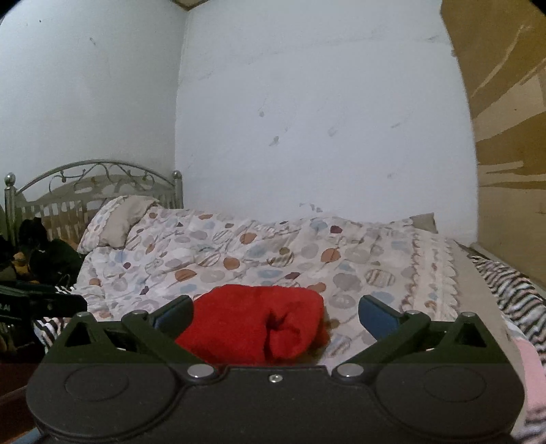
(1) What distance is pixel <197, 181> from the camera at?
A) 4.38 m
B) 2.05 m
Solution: B
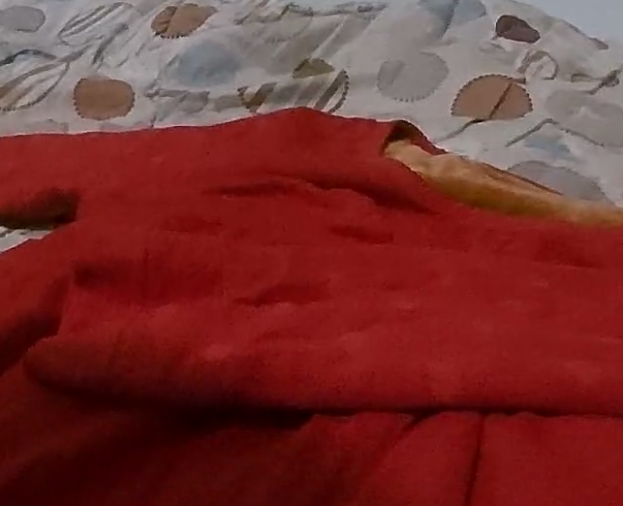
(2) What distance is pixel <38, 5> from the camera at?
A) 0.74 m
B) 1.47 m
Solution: A
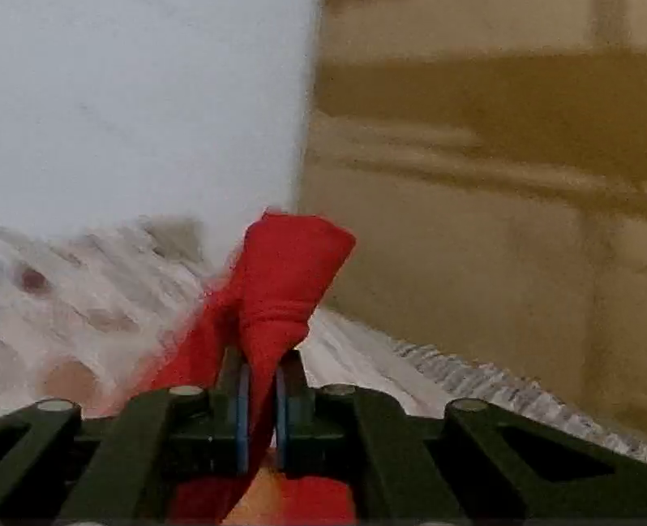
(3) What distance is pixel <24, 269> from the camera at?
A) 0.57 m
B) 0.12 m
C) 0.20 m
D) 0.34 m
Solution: A
